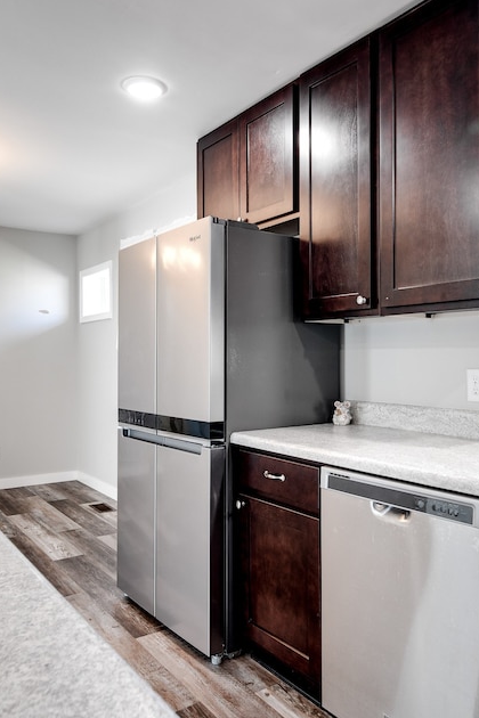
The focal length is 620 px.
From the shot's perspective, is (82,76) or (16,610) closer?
(16,610)

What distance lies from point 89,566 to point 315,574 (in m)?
1.93

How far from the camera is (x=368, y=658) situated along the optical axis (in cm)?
183

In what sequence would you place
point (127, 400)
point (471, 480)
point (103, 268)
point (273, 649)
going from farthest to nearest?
point (103, 268)
point (127, 400)
point (273, 649)
point (471, 480)

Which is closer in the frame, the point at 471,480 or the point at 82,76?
the point at 471,480

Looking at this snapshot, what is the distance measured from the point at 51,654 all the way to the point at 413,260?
5.79 ft

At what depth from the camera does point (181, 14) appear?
2179mm

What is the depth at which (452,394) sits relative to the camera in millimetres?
2348

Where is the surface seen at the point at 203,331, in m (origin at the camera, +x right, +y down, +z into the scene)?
(-0.14, -0.11, 2.46)

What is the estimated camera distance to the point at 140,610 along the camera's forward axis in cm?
300

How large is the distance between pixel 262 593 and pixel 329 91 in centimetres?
199

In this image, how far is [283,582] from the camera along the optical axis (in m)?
2.24

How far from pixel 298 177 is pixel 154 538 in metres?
1.73

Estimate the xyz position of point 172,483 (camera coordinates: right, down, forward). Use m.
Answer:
(-0.28, 0.54, 2.68)

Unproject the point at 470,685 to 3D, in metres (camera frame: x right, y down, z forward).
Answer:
(0.58, 0.82, 1.52)

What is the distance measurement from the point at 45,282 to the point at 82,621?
5551 millimetres

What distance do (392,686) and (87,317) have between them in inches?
183

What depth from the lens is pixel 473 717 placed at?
152cm

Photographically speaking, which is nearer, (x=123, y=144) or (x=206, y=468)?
(x=206, y=468)

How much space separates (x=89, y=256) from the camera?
5768mm

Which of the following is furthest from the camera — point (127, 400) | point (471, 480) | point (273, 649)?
point (127, 400)

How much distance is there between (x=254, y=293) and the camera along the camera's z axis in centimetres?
253

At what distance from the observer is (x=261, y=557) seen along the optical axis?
2356 mm
